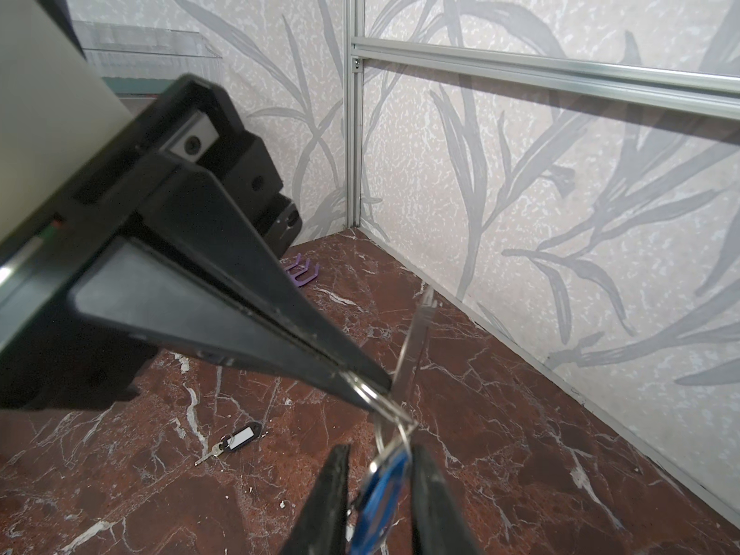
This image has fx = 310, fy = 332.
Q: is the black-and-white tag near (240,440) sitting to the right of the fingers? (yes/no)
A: No.
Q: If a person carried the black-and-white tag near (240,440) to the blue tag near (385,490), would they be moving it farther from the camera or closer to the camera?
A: Closer.
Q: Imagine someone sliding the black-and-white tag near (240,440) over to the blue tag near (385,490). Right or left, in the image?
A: Right.
